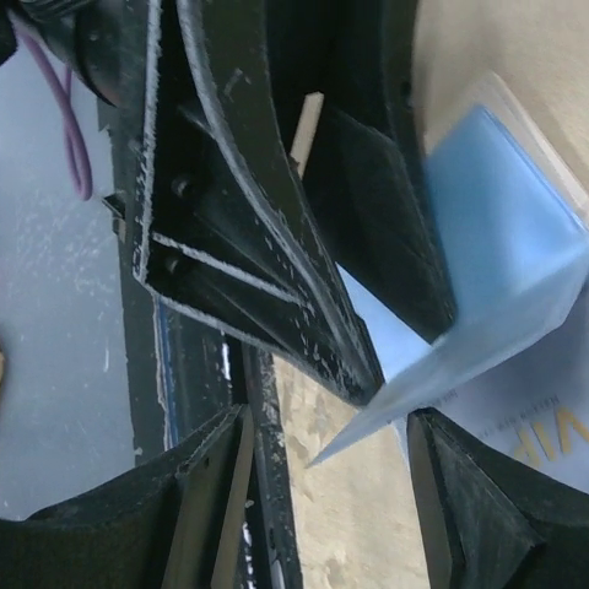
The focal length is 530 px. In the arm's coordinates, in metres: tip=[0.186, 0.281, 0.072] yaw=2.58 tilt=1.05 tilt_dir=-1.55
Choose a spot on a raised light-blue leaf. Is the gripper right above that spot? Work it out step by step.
Raised light-blue leaf: pixel (507, 234)
Going straight down, the gripper lands at: (451, 408)
Gap right in the picture ≈ 0.028 m
Gap up in the picture ≈ 0.058 m
Picture right, in the arm's axes = (cos(yaw), sin(yaw)) = (cos(2.58), sin(2.58)) = (-0.846, 0.533)
Picture up, in the arm's axes = (-sin(yaw), cos(yaw)) = (-0.533, -0.846)
Move = gap right × picture right + gap up × picture up = 0.028 × (-0.846, 0.533) + 0.058 × (-0.533, -0.846) = (-0.055, -0.034) m
Target = tip + move = (0.186, 0.281) + (-0.055, -0.034) = (0.131, 0.247) m
Length of the move = √((-0.055)² + (-0.034)²) = 0.065 m
Lined up (within 0.02 m)? 0.065 ≥ 0.02, so no
